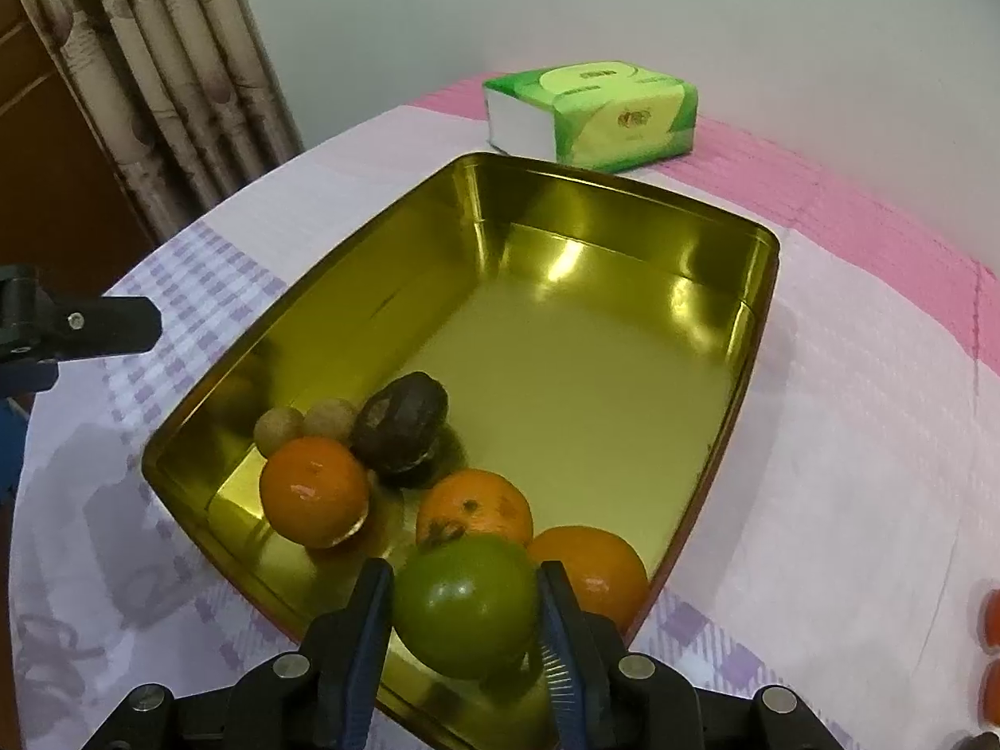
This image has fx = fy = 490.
Tell me the distance from the viewpoint to the green tissue pack at (611, 117). In millimetres, please.
259mm
What's the minimum gripper opening that fits around the green round tomato at (465, 598) in millimetres?
32mm
I'd like the distance from the camera to the orange at (314, 490). In millimetres, please.
162mm
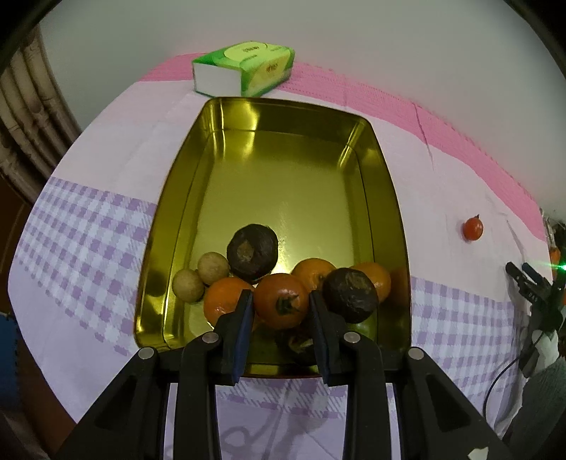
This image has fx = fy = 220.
Tell me the distance from the viewpoint to the gold tin tray at (301, 170). In millimetres, please.
216mm
What's the minimum gripper opening that fits around the orange-red tomato at (279, 296) in millimetres?
28mm
I'd like the distance from the camera to the orange-red tomato at (279, 296). In millimetres, please.
105mm
